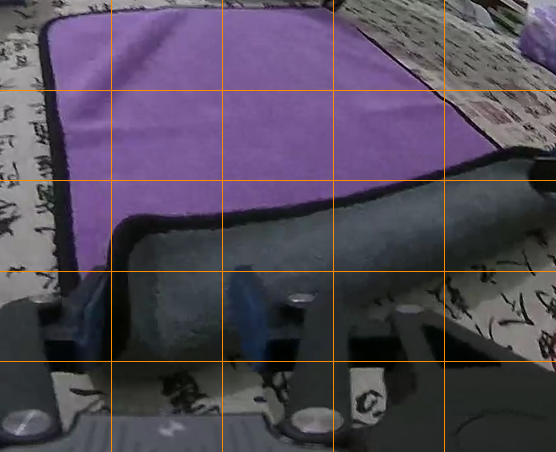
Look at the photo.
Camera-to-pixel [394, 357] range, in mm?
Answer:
93
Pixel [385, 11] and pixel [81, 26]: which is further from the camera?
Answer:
pixel [385, 11]
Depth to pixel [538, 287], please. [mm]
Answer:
235
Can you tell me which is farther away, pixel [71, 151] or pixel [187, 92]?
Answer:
pixel [187, 92]
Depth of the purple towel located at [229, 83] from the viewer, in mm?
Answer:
311
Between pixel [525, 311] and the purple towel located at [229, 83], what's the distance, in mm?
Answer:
223
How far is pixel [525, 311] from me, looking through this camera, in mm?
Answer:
220
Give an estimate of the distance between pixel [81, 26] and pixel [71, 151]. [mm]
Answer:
165
